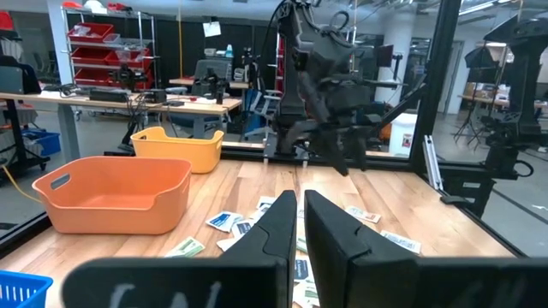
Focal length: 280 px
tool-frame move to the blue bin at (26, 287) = 9.5 in to the left, 5.7 in down, 3.9 in forward
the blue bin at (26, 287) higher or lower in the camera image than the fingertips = lower
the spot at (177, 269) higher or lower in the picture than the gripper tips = lower
